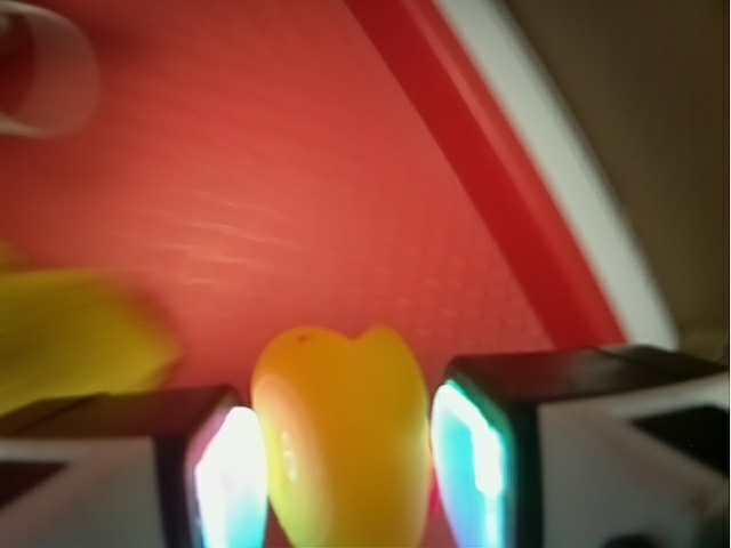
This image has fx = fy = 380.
the surface at (519,148) camera range	11 cm
viewer distance to the surface at (504,22)	13 cm
the surface at (650,30) camera depth	10 cm
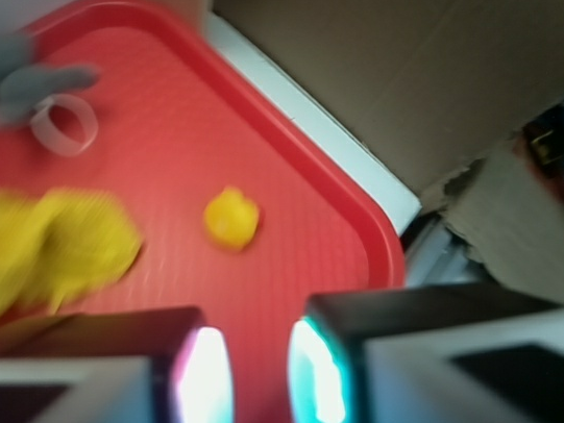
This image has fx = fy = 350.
the surface at (517,16) camera range	16 cm
viewer distance to the surface at (142,23)	23 cm
the surface at (525,277) camera depth	26 cm
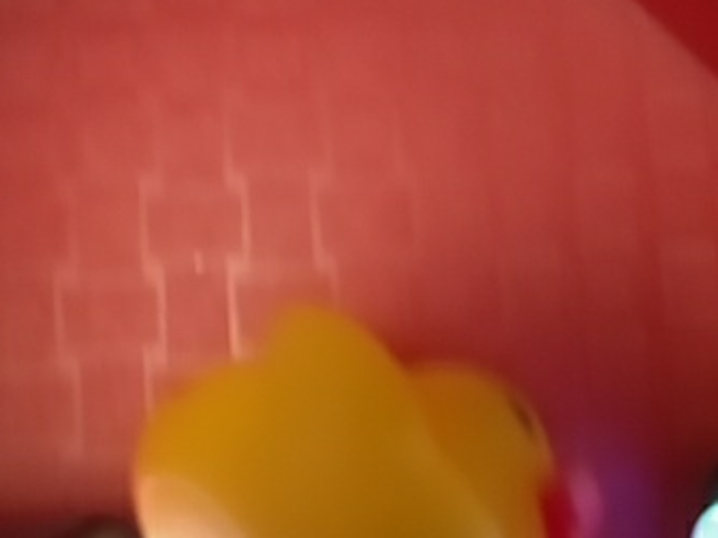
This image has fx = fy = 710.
the surface at (43,28) camera range	8 cm
viewer distance to the surface at (595,45)	8 cm
the surface at (281,18) camera depth	8 cm
